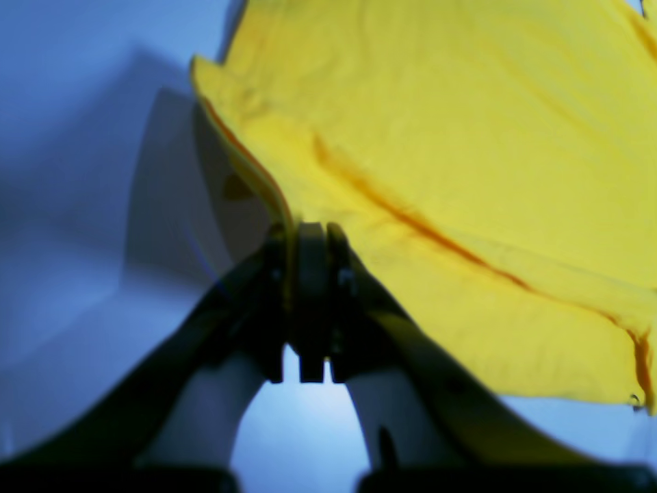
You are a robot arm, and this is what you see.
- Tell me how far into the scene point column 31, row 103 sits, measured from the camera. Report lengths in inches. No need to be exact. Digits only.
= 6
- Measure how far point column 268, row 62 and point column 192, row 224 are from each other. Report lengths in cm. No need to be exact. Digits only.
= 10
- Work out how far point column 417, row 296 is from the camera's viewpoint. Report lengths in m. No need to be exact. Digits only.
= 0.23
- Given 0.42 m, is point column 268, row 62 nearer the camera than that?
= Yes.
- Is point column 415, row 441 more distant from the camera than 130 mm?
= No.
